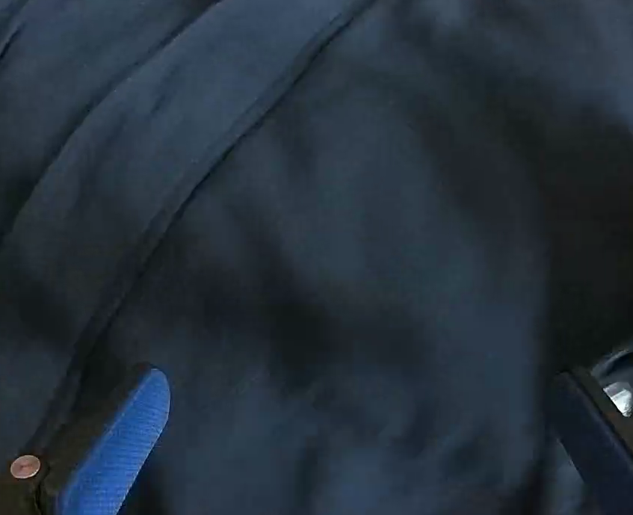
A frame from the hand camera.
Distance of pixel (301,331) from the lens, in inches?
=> 6.5 in.
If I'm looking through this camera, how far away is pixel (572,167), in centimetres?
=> 17.6 cm.
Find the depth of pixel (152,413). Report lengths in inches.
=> 4.2 in.
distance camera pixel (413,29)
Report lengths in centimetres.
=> 20.8 cm.
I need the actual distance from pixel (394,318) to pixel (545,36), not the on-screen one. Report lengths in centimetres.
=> 16.6 cm.
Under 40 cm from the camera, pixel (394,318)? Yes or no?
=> Yes.
